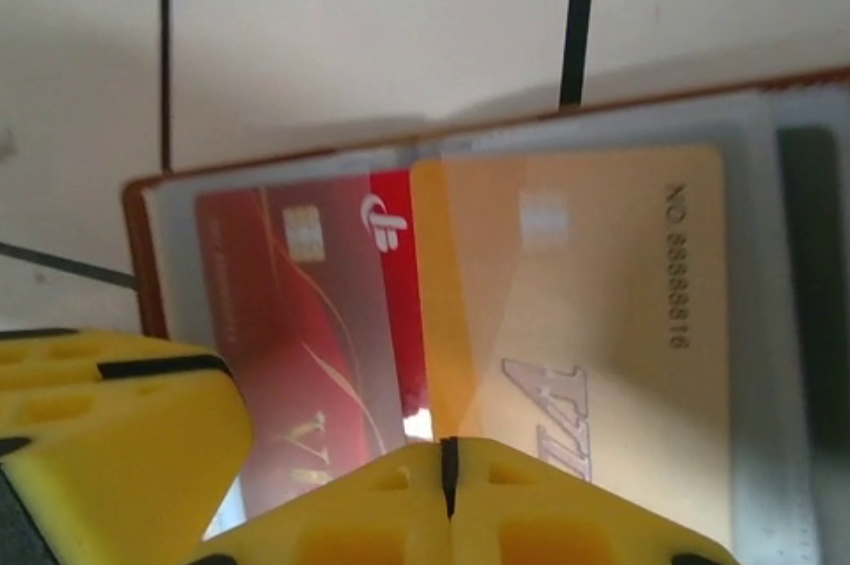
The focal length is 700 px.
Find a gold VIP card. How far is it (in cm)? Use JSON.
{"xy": [571, 265], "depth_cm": 11.5}
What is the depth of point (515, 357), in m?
0.122
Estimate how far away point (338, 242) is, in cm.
13.4
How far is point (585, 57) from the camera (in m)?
0.122
